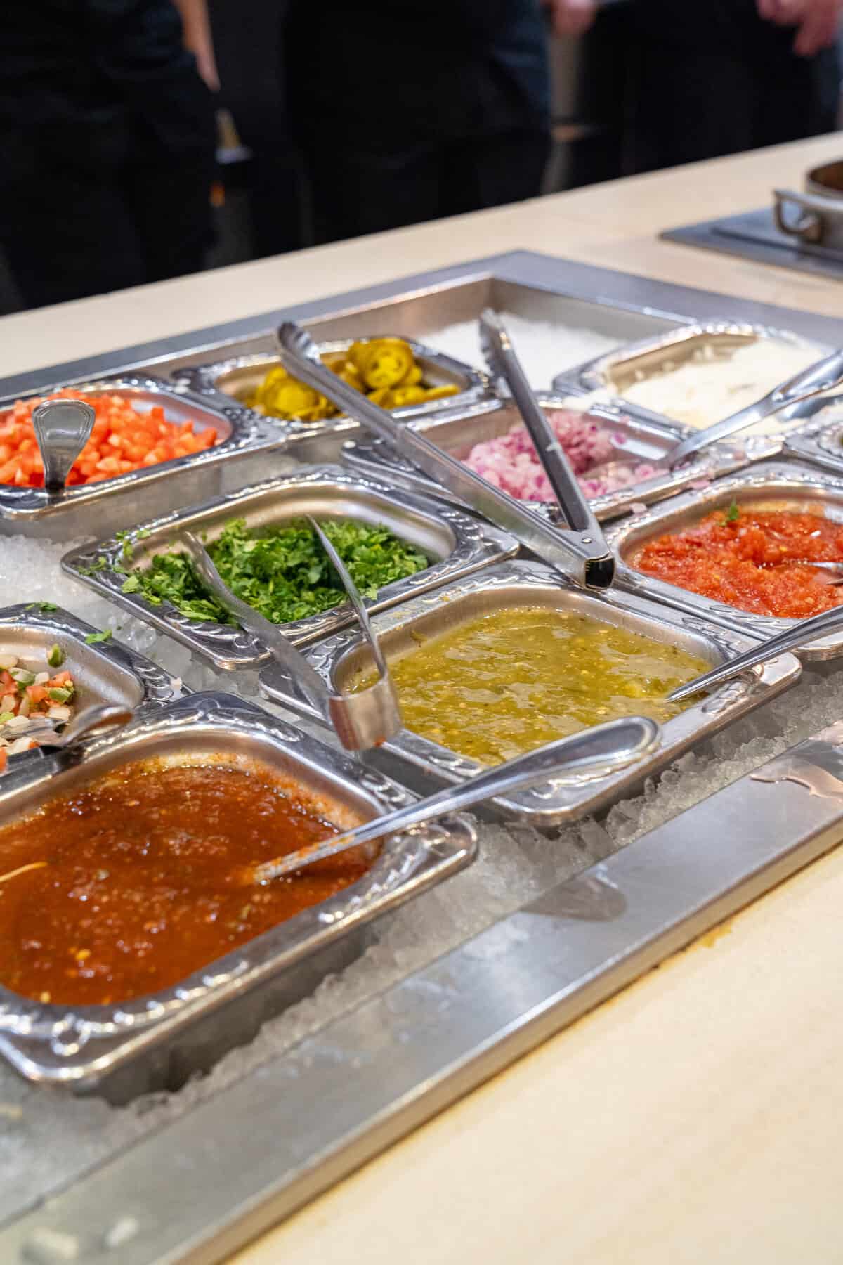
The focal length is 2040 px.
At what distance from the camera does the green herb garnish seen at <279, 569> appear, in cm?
107.9 centimetres
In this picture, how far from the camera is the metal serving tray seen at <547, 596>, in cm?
102.8 centimetres
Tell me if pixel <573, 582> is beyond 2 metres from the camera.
nope
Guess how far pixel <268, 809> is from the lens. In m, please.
0.861 metres
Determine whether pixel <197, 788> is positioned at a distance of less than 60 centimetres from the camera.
nope
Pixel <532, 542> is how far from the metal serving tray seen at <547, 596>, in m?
0.052 metres
